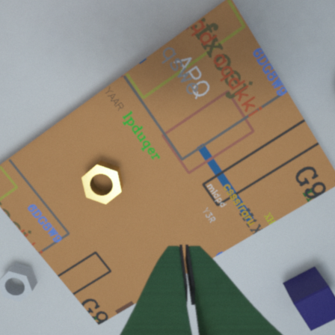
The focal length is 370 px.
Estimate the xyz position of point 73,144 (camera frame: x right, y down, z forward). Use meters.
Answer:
(-0.069, -0.017, 0.270)

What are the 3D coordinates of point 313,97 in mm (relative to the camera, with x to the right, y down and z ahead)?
(106, -51, 276)

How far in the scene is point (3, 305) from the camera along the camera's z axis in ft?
1.068

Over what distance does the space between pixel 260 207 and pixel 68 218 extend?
0.479 ft

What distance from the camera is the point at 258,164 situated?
0.272 metres

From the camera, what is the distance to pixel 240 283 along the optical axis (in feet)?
1.041

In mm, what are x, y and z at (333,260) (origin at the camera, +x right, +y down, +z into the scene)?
(136, 76, 311)

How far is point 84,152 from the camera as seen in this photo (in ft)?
0.890

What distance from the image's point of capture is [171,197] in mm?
280

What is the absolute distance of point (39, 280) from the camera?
319mm

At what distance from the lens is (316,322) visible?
0.292 metres

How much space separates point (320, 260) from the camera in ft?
1.020

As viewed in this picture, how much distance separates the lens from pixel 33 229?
0.943 feet

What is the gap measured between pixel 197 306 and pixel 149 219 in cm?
17.7
